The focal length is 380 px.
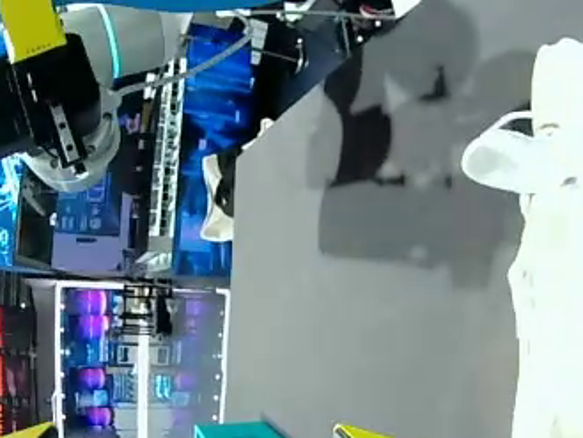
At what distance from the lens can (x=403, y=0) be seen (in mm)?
729

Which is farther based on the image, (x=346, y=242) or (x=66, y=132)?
(x=346, y=242)

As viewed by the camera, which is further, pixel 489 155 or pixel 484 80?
pixel 484 80

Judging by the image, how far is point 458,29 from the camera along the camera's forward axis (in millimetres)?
343

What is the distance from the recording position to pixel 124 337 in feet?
16.892

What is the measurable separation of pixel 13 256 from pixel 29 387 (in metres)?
4.291

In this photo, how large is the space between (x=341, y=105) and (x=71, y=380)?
611.8 centimetres

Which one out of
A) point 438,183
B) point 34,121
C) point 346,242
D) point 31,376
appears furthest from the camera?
point 31,376

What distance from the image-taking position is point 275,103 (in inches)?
103.89

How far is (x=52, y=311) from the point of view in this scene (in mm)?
4956

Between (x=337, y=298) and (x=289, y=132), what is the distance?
1.145 feet

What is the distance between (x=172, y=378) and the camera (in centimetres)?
474.7

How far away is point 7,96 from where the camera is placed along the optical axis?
0.569 feet

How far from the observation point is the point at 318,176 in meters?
0.600

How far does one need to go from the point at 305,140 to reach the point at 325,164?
0.088m

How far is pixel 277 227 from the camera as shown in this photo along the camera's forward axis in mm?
722

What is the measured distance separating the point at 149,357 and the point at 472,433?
18.232 ft

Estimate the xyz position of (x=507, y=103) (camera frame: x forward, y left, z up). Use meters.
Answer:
(0.293, -0.201, 0.114)

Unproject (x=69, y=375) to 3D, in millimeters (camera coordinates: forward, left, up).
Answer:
(4793, 3470, -2390)

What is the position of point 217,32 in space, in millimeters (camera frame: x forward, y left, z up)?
(2489, 464, 1390)

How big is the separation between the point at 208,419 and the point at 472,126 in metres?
4.794

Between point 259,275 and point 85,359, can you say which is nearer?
point 259,275

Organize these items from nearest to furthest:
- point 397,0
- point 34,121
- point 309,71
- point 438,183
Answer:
point 34,121 → point 438,183 → point 397,0 → point 309,71
